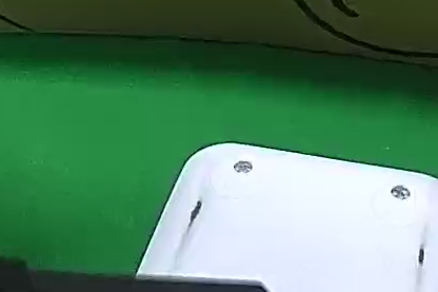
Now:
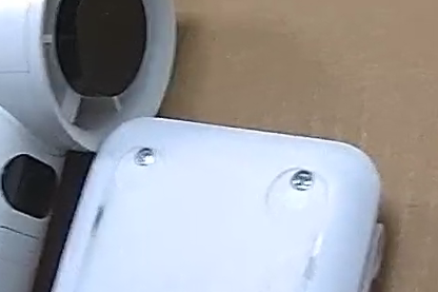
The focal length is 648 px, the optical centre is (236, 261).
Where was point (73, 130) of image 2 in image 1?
out of view
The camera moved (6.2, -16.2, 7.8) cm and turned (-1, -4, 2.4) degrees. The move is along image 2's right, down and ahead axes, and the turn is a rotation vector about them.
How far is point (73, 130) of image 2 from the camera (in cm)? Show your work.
Match in image 1: out of view, so can't triangulate
Depth by eye: about 13.4 cm
